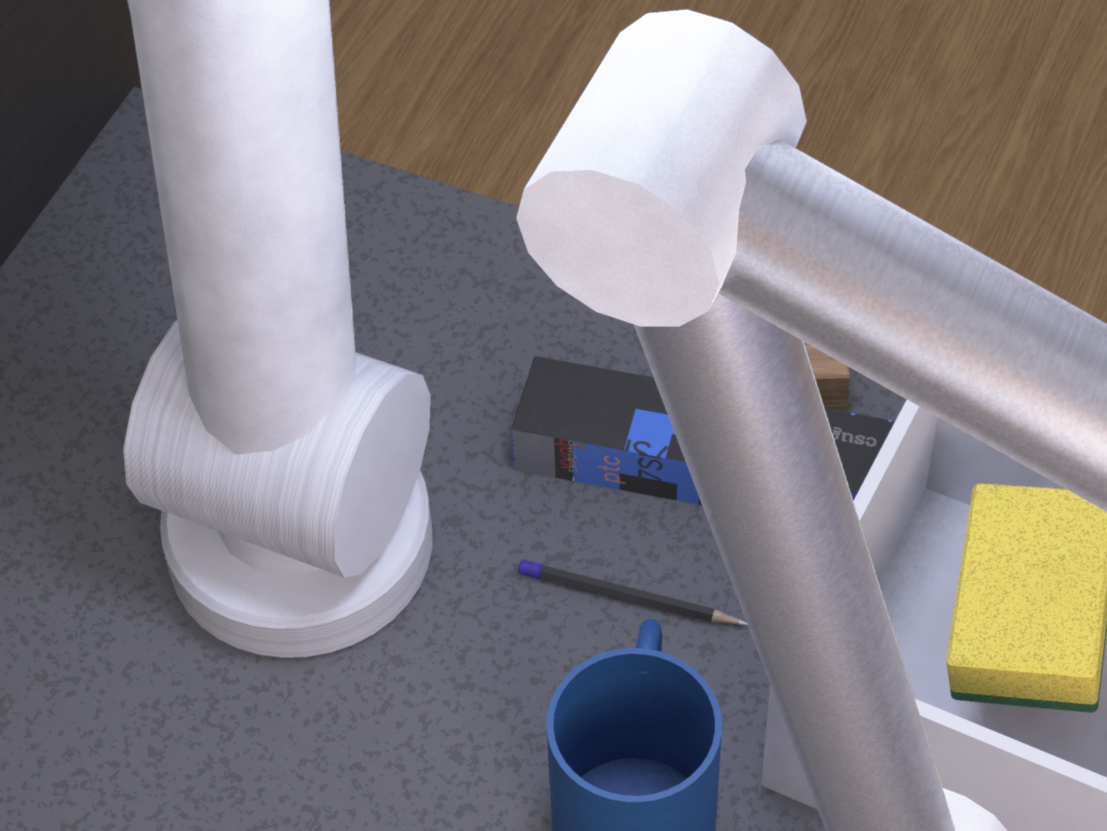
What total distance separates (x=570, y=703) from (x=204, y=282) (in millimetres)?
250

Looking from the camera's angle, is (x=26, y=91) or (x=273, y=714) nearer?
(x=273, y=714)

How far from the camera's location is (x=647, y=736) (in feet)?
3.761

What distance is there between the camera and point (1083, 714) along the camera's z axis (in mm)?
1174

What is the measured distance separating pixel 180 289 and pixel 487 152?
139.3 centimetres

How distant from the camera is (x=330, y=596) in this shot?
1187 millimetres

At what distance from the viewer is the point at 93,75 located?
4.584 ft

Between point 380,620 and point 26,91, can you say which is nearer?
point 380,620

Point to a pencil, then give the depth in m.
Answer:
[624,593], 1.217 m

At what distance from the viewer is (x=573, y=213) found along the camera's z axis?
631 millimetres

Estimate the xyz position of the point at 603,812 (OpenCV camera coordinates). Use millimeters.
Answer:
(22, 173, 1057)

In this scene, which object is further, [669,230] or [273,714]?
[273,714]

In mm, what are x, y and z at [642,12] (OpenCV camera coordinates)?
(94, -424, 2552)

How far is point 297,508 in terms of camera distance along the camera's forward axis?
1.118m

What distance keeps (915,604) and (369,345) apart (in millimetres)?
331

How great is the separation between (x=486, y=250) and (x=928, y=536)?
0.304m

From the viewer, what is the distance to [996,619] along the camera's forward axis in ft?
3.596

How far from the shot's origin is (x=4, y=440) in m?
1.293
